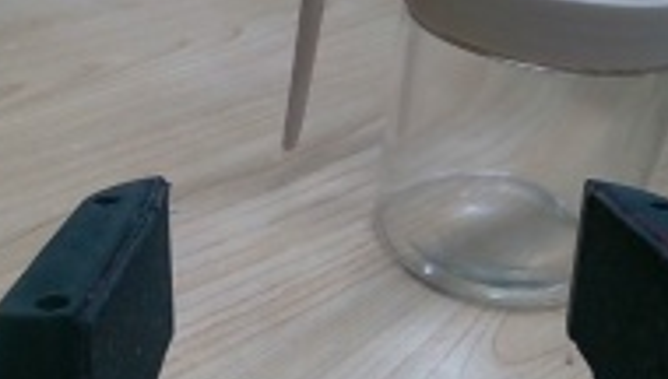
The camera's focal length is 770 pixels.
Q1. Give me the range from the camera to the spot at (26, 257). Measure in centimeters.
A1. 22.1 centimeters

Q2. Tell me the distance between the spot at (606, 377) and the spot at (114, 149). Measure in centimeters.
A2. 21.7 centimeters

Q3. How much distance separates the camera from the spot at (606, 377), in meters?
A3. 0.094 meters

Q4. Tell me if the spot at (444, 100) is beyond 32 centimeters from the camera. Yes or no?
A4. no

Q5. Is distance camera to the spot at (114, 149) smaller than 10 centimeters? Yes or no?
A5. no

